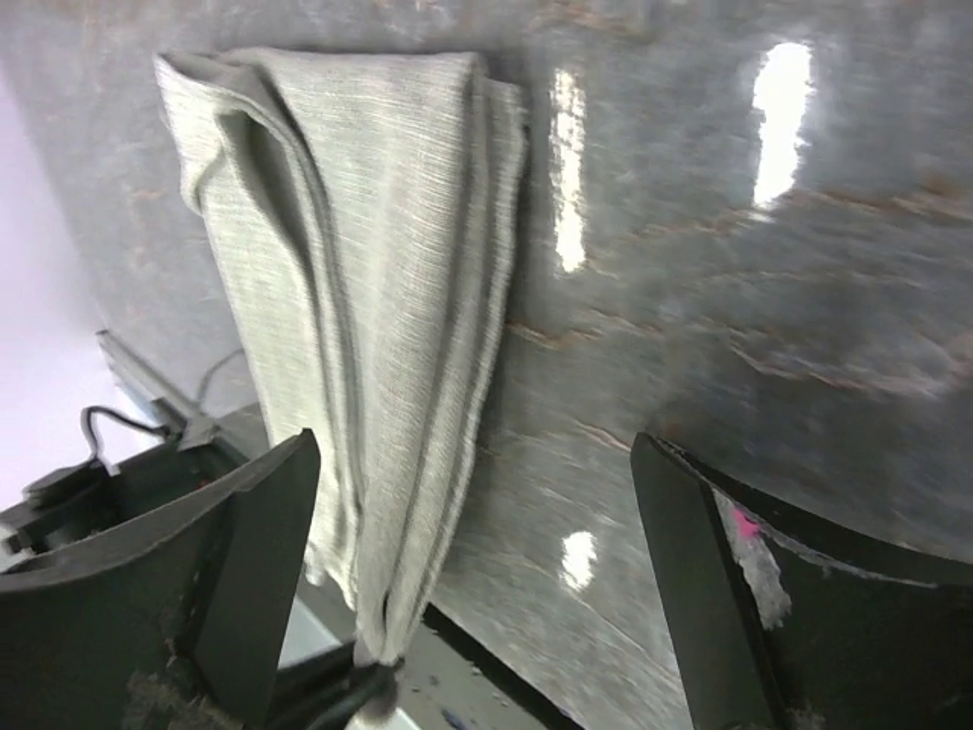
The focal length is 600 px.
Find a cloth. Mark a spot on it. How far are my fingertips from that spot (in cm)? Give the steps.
Where the fingertips would meet: at (475, 449), depth: about 14.9 cm
Cloth: at (350, 181), depth: about 18.5 cm
Forward = object depth - fingertip depth = 18.5 - 14.9 = 3.6 cm
Right of the fingertips: about -4.0 cm
Down from the fingertips: about -7.8 cm
Distance = sqrt(forward^2 + right^2 + down^2) = sqrt(3.6^2 + (-4.0)^2 + (-7.8)^2) = 9.5 cm
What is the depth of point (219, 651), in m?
0.095
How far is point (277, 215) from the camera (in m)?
0.217
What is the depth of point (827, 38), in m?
0.092
